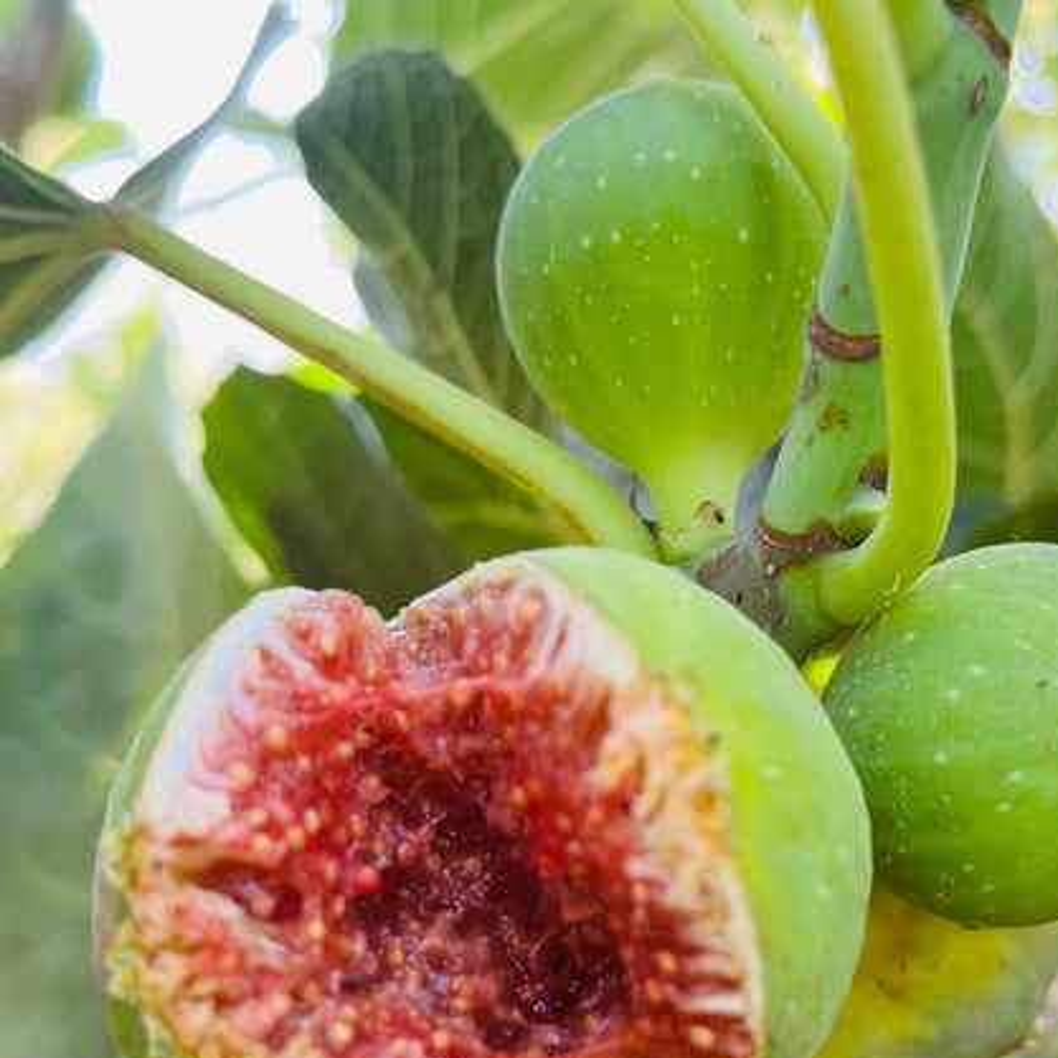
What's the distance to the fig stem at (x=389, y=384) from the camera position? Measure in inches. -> Roughly 6.9 inches from the viewpoint.
